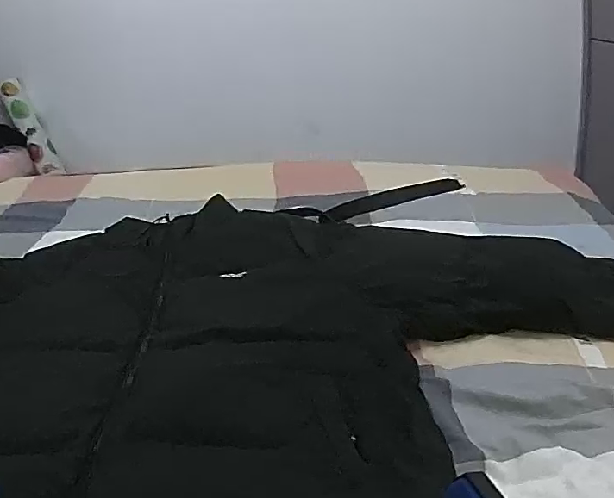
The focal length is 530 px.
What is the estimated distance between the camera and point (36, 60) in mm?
2019

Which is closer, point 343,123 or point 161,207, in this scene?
point 161,207

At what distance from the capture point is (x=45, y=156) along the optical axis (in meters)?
2.111

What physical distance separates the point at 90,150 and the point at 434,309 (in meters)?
1.997

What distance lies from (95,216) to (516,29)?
1754mm

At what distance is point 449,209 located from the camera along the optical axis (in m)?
0.995

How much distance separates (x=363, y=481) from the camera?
38.3cm

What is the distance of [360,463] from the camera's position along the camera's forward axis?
1.329ft

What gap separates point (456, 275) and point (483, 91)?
5.217ft

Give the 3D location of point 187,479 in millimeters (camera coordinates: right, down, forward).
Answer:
(-87, 172, 363)

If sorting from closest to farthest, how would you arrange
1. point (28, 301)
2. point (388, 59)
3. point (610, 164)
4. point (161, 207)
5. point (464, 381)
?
point (464, 381) → point (28, 301) → point (161, 207) → point (610, 164) → point (388, 59)

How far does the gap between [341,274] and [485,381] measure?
0.778 feet

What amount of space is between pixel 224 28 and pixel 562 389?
6.134 ft

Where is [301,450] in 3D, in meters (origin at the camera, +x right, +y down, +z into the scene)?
(-0.002, 0.161, 0.408)

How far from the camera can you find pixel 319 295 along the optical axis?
2.071ft

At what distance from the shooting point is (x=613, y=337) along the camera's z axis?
613 millimetres

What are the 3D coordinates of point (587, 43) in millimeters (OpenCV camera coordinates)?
(1163, -861, 1839)

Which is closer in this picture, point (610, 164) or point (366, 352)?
point (366, 352)

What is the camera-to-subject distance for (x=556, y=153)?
6.863 feet

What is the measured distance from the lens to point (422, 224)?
3.059ft

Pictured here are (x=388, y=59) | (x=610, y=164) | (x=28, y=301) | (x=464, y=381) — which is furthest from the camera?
(x=388, y=59)

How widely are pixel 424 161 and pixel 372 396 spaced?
1.805 meters
